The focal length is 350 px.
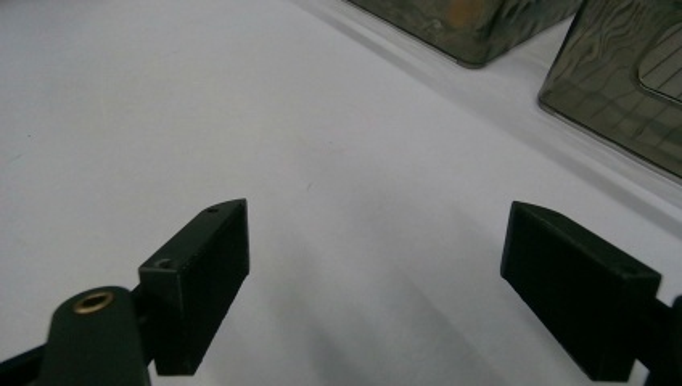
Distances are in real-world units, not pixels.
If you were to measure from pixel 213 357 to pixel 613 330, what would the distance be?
11.1 cm

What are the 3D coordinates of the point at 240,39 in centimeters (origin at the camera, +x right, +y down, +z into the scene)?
(-7.1, -10.9, 24.6)

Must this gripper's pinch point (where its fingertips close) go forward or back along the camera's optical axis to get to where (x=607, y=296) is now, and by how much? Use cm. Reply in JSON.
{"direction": "back", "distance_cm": 4.8}

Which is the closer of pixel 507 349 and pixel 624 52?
pixel 507 349

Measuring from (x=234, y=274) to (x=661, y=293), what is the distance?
0.13 meters

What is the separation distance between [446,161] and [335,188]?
0.06 meters

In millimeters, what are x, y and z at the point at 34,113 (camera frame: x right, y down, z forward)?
(-179, -47, 202)

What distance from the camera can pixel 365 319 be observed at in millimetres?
123

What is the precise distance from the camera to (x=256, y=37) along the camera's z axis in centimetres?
24.6

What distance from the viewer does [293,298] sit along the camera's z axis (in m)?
0.13

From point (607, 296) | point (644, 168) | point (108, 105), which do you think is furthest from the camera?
point (108, 105)

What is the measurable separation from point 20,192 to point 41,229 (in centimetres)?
3.0

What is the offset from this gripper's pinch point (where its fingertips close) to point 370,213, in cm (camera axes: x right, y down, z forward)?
(0.4, 0.2, 3.8)

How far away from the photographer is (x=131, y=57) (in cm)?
23.7

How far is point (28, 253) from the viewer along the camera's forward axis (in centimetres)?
14.5

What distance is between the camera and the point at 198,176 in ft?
0.55

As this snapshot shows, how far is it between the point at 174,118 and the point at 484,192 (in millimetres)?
168

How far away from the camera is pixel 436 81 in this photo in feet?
0.68

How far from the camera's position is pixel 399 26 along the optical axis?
0.24 metres

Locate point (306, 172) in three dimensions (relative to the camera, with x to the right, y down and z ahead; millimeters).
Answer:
(-16, -10, 166)

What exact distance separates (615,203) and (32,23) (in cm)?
40.2

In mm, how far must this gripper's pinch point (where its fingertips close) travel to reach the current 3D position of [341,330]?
43

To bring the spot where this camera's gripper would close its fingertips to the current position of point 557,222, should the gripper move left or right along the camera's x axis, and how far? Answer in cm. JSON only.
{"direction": "right", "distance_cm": 4.1}

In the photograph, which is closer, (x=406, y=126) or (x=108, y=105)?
(x=406, y=126)

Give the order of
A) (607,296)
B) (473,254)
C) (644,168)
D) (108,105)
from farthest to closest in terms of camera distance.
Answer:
(108,105) → (644,168) → (473,254) → (607,296)

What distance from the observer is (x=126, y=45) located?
0.809 ft

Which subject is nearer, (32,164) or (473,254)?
(473,254)
